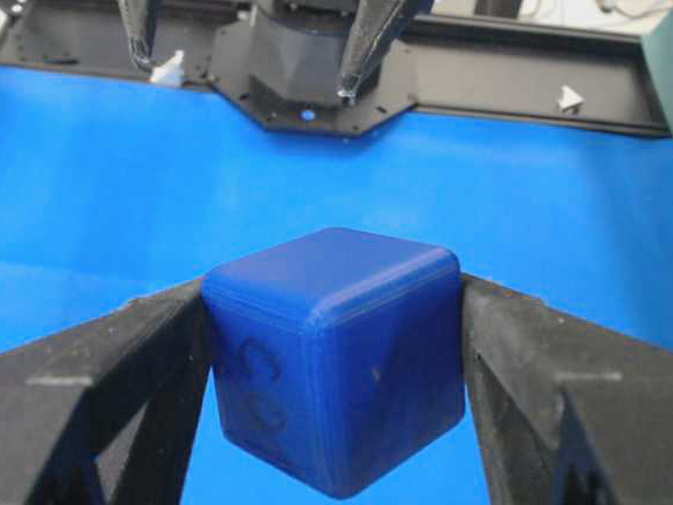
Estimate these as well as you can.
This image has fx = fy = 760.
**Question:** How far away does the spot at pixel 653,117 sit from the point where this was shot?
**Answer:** 0.741 m

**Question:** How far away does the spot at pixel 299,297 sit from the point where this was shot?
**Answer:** 0.121 m

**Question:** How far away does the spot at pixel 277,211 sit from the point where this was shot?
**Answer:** 0.619 m

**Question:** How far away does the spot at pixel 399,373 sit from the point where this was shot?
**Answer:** 0.130 m

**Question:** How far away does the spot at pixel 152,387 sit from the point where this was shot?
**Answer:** 0.107 m

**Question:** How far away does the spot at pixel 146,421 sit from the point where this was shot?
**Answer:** 0.120 m

